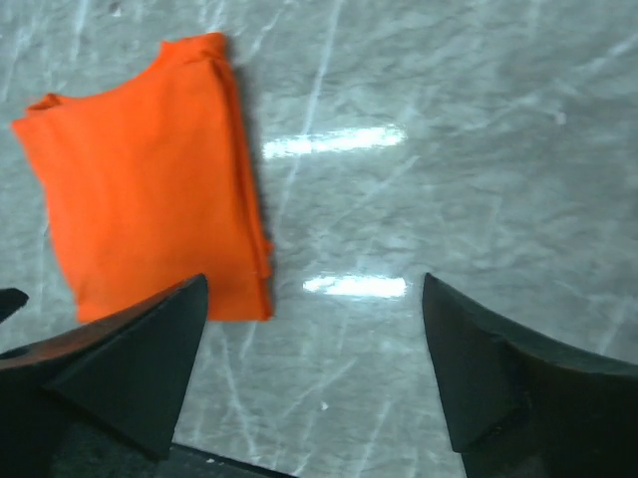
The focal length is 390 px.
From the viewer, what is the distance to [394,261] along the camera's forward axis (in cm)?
27.4

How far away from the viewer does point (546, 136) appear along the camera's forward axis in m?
0.226

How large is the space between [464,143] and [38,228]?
45.6 cm

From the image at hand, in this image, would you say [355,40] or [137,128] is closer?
[355,40]

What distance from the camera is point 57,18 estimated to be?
37.5cm

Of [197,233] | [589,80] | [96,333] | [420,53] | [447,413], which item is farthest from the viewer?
[197,233]

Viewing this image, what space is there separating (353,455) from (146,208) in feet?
0.867

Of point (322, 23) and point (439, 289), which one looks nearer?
point (439, 289)

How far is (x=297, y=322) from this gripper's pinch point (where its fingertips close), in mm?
173

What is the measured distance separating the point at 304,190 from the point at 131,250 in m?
0.168

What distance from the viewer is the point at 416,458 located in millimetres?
290

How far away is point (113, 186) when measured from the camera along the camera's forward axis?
336mm

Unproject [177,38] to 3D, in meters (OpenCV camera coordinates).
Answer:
(-0.123, -0.164, 0.321)

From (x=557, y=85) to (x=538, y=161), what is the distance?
0.043 metres

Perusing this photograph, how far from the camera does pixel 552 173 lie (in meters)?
0.228

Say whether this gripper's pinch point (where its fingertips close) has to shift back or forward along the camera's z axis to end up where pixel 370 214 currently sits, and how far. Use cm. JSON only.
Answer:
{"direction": "forward", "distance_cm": 12.7}

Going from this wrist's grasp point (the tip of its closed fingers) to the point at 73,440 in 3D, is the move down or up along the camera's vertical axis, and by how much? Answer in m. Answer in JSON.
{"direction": "down", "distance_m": 0.020}

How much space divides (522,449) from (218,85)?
0.278 m

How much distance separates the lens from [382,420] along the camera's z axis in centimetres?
29.6

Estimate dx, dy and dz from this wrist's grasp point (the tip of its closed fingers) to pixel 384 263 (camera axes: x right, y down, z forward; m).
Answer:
(0.046, 0.000, 0.128)

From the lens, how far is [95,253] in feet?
1.171

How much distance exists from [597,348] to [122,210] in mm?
366

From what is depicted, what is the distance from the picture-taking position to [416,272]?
269mm

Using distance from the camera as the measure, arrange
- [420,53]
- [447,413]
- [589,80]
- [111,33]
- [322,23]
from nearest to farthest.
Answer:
1. [447,413]
2. [589,80]
3. [420,53]
4. [322,23]
5. [111,33]

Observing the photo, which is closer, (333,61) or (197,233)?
(333,61)

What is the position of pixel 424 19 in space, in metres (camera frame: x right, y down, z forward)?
(0.061, -0.137, 0.243)

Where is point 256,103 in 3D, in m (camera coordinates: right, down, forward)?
(-0.054, -0.103, 0.300)
